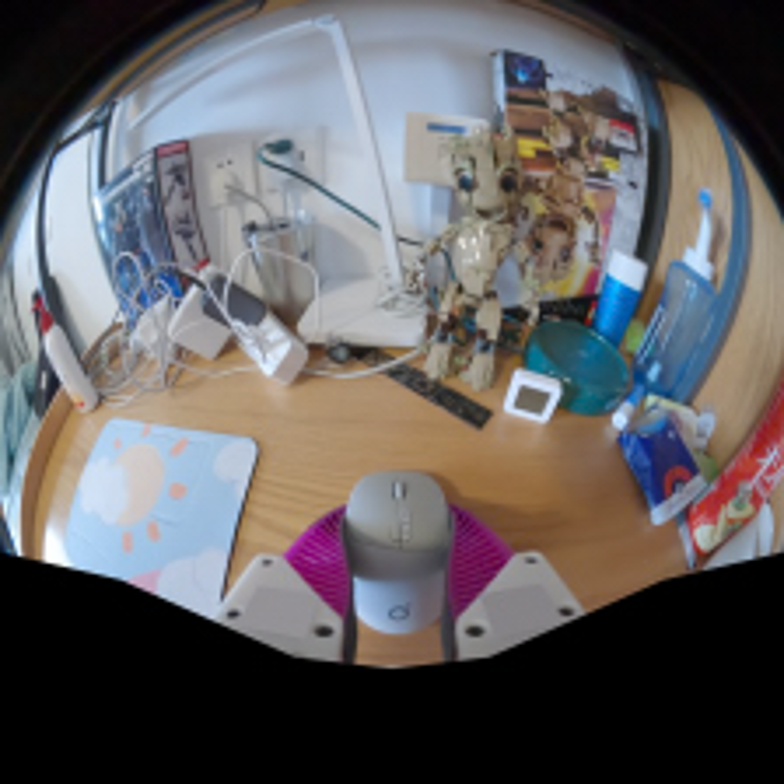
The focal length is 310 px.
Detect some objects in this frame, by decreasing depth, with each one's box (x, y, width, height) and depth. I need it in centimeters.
1. white desk lamp: [130, 14, 297, 332], 31.9 cm
2. white power adapter: [130, 298, 45, 66], 31.6 cm
3. white power adapter: [168, 284, 63, 76], 28.2 cm
4. black ruler: [357, 350, 137, 80], 26.9 cm
5. teal plastic bowl: [525, 322, 105, 94], 25.5 cm
6. blue and white tube: [592, 252, 56, 94], 23.9 cm
7. white square digital clock: [504, 368, 60, 56], 23.7 cm
8. wooden robot figure: [424, 126, 115, 266], 19.2 cm

